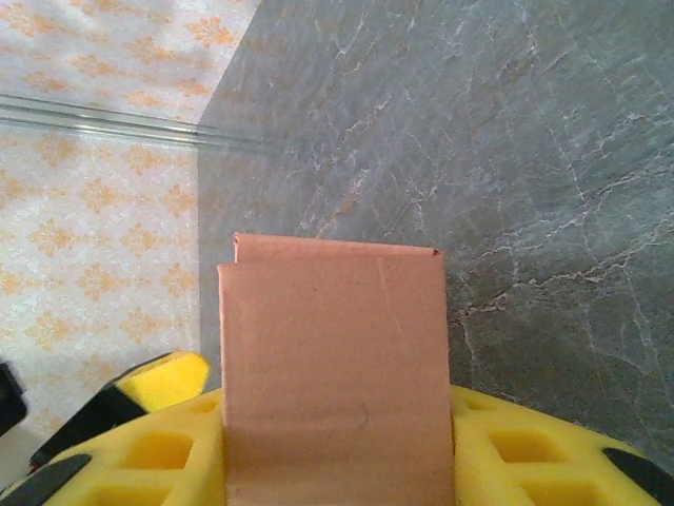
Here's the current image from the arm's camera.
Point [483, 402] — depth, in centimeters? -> 8.1
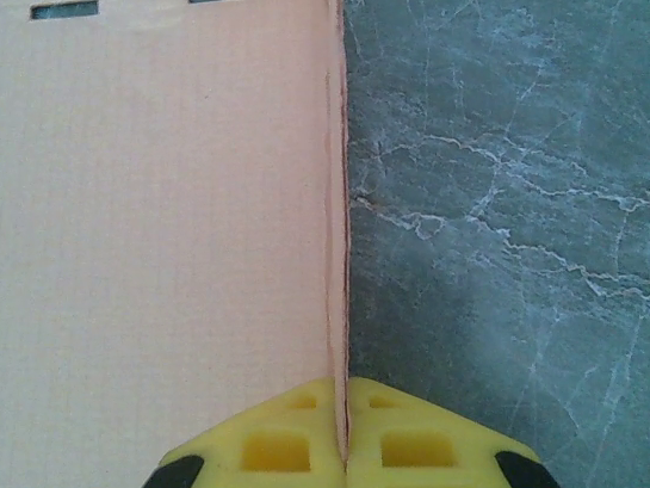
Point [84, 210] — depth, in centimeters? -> 11.6
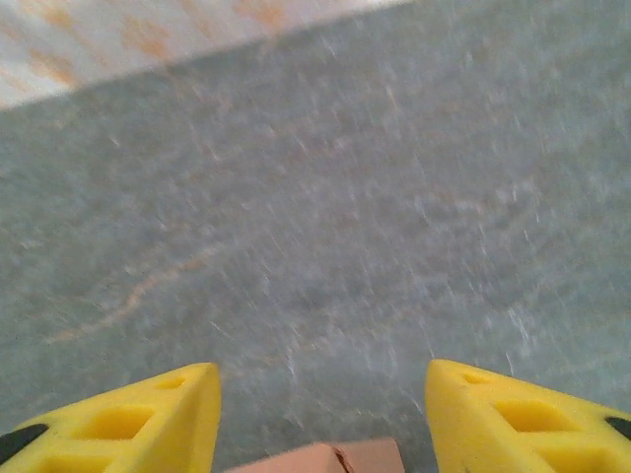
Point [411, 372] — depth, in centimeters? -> 23.8
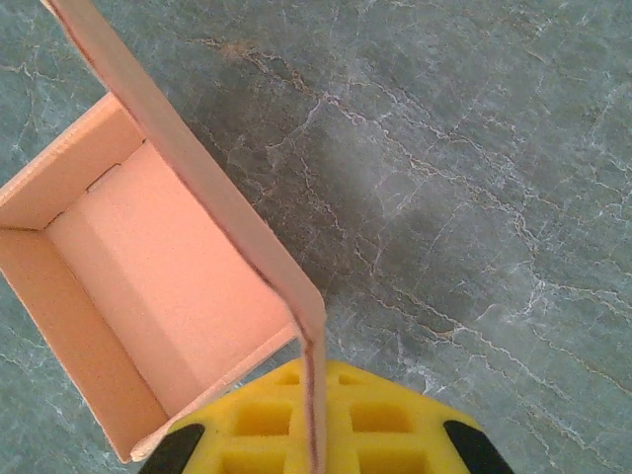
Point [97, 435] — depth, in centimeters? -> 24.2
